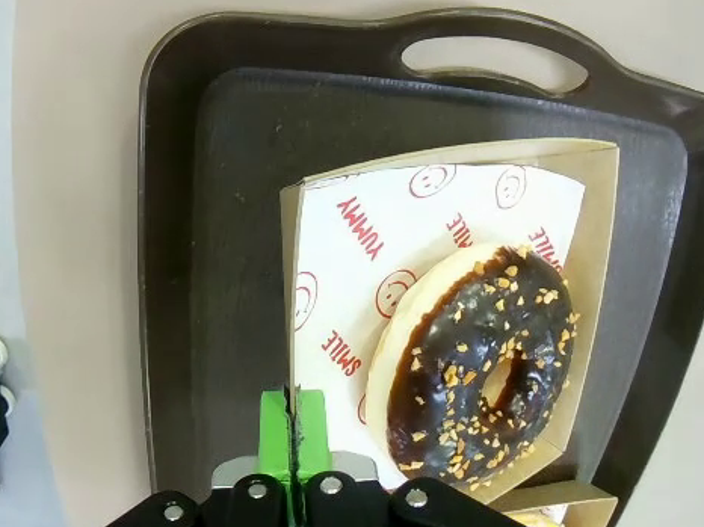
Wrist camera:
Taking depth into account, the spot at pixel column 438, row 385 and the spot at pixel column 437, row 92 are 5.2 inches apart.
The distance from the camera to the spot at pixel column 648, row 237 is 10.4 inches.
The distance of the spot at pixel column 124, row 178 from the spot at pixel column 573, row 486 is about 12.1 inches.
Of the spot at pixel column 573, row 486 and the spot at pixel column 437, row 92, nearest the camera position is the spot at pixel column 437, row 92.
